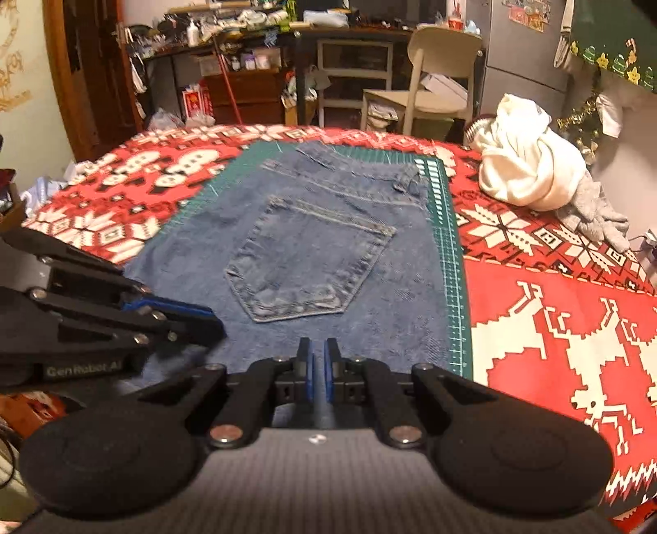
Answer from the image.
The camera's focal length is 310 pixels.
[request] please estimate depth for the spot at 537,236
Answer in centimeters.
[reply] 27.6 cm
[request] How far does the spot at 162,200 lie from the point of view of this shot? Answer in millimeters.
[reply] 344 mm
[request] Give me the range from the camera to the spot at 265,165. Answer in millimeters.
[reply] 313 mm
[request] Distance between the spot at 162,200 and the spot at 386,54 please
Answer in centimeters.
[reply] 177.4 cm
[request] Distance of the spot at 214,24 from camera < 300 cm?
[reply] Yes
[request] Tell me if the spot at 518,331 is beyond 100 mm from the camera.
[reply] Yes
